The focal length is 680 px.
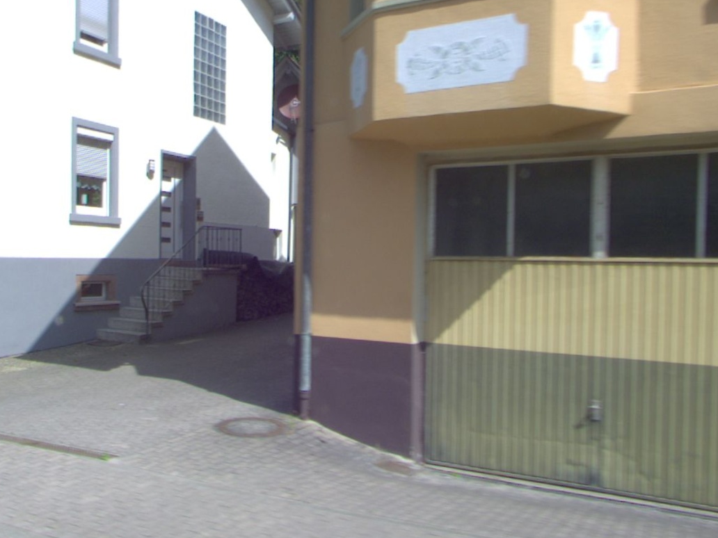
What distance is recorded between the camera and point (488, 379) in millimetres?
6595

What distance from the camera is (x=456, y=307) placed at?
22.2 feet

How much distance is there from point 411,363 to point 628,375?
185 centimetres

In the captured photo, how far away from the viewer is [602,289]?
6.25m

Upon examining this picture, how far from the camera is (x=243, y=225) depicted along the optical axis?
1666 centimetres

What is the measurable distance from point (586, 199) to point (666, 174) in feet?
2.07

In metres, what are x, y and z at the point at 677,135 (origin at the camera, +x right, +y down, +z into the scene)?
(2.48, -1.01, 5.79)

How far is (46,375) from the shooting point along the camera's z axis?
907cm

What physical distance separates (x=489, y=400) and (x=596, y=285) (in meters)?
1.38

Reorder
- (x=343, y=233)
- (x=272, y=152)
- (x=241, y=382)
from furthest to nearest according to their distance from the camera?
(x=272, y=152) → (x=241, y=382) → (x=343, y=233)

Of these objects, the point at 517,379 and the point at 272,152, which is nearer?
the point at 517,379

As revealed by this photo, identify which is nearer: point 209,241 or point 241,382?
point 241,382

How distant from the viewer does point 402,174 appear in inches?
263

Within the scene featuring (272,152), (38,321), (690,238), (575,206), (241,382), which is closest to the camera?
(690,238)

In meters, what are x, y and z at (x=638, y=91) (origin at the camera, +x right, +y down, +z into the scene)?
(2.22, -1.38, 5.89)

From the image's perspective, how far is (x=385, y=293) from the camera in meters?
6.80

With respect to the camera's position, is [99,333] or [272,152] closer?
[99,333]

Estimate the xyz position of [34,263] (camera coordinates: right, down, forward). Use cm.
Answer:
(-545, -8, 1089)

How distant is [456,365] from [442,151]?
1.95 meters

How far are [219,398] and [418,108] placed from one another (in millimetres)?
4073

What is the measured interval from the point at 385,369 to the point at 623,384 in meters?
2.06

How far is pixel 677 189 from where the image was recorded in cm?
603

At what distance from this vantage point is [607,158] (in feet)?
20.4
